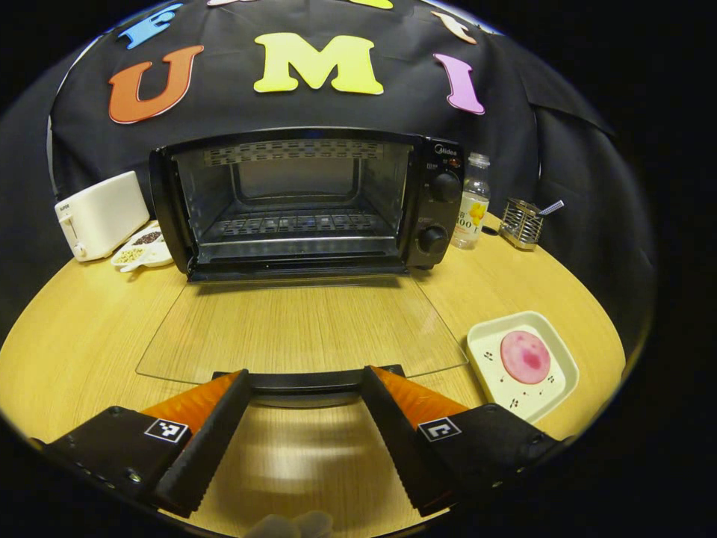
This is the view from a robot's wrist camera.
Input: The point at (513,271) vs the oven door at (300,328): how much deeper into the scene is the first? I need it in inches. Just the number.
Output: 5.0
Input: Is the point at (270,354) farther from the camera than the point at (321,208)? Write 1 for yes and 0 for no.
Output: 0
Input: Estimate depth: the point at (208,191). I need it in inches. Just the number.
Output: 10.3
